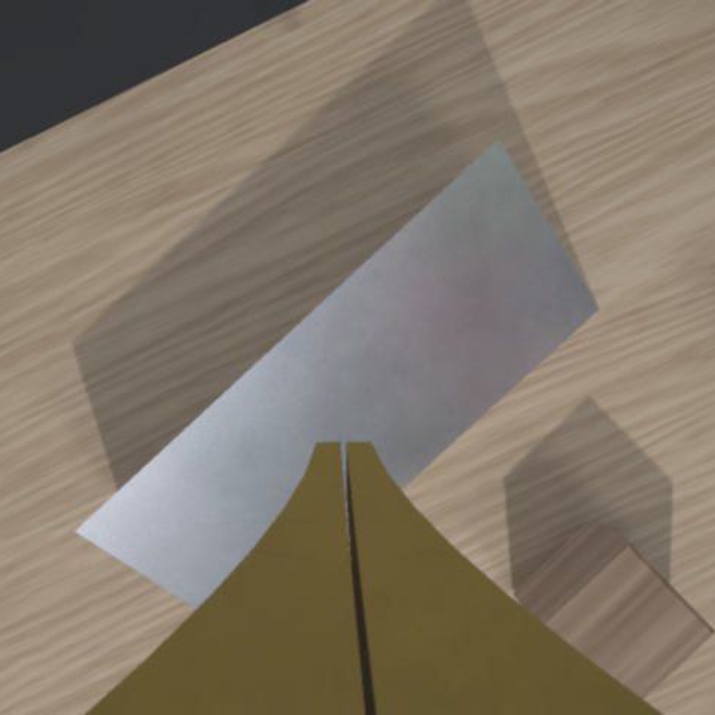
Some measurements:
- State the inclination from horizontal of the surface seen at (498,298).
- 38 degrees
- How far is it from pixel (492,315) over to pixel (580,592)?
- 2.8 in
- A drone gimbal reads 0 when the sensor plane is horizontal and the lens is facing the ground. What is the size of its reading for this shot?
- 1 degree
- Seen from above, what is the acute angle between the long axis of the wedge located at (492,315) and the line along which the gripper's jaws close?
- 42 degrees
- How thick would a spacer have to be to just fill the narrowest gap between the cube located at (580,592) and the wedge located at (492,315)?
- 1.6 in
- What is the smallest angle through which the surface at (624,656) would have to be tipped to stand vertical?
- 90 degrees
